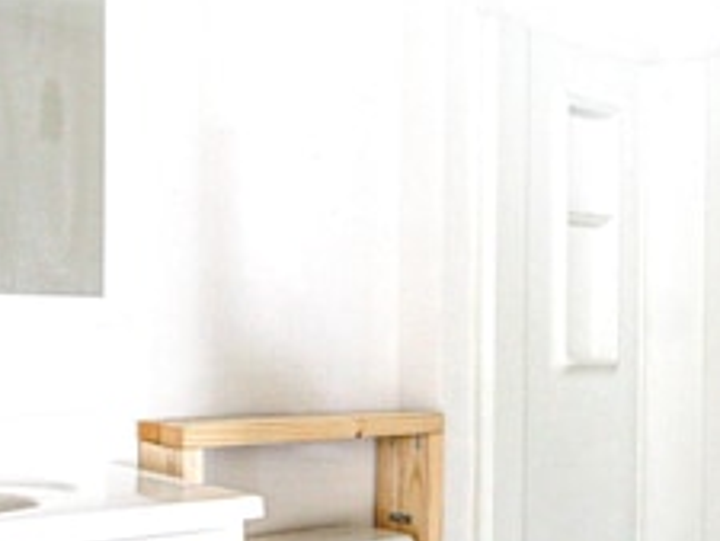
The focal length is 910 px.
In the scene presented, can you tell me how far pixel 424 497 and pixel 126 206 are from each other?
0.91 metres

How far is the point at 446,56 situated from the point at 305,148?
16.2 inches

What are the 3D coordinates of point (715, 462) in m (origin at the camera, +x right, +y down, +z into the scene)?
(0.97, 0.53, 2.39)

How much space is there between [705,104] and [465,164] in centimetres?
83

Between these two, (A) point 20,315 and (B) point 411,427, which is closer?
(A) point 20,315

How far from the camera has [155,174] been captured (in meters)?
1.91

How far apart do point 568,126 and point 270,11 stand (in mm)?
830

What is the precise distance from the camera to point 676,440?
2.47m

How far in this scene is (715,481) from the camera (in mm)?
2380

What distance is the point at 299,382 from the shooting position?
2.09 meters

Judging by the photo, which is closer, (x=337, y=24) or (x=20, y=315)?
(x=20, y=315)

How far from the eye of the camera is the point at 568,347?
2.37 meters

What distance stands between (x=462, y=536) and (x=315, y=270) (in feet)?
2.36

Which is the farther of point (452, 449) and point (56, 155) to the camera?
point (452, 449)

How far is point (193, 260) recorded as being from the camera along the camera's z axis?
6.42ft

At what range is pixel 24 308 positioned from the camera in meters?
1.71

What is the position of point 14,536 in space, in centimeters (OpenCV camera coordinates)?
(-44, 35, 117)

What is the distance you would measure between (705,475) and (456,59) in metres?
1.29

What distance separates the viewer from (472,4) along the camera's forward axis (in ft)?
7.25

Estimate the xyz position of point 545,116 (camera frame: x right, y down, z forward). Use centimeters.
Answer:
(48, -38, 233)

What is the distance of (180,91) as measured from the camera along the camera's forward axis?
197 cm
